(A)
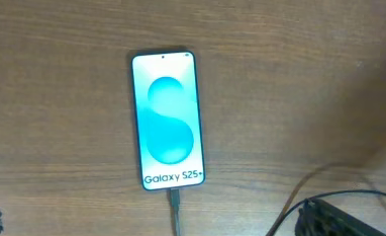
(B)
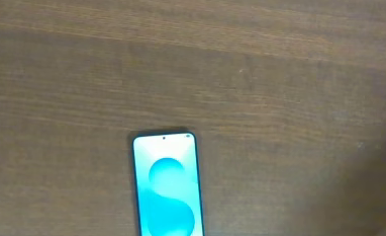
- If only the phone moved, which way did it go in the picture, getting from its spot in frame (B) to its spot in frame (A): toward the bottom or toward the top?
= toward the top
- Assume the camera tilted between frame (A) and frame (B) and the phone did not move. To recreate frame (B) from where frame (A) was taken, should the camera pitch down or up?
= up
